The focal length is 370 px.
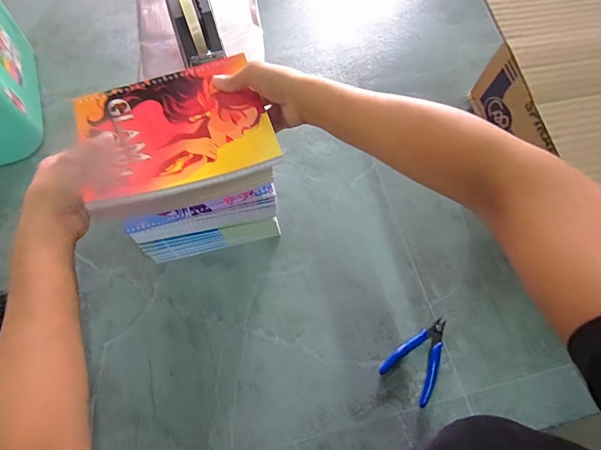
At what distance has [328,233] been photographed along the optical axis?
59.7cm

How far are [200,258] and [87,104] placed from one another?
0.872 feet

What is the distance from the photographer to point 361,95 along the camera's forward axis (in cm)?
32.8

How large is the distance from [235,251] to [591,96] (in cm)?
46.4

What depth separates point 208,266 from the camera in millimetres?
569

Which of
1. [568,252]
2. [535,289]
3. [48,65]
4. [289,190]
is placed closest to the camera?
[568,252]

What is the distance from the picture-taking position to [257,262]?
572 millimetres

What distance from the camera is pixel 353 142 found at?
363 mm

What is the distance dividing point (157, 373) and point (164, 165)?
1.040ft

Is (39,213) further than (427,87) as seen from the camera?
No

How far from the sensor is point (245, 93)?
41.1 centimetres

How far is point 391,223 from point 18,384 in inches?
20.25

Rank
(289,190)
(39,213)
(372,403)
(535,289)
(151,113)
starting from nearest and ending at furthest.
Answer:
(535,289) < (39,213) < (151,113) < (372,403) < (289,190)

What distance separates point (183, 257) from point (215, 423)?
24.1 centimetres

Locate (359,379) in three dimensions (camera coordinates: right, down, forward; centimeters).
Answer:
(8.3, 22.1, 52.5)

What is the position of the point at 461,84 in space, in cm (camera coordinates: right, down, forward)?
(30.6, -26.9, 71.2)

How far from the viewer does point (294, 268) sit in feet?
1.877

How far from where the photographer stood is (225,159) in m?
0.381

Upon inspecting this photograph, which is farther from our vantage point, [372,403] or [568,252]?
[372,403]

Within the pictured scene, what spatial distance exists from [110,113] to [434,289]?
50.4 cm

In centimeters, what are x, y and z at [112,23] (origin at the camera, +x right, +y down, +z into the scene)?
(-39.8, -42.5, 76.3)

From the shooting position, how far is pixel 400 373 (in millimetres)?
526
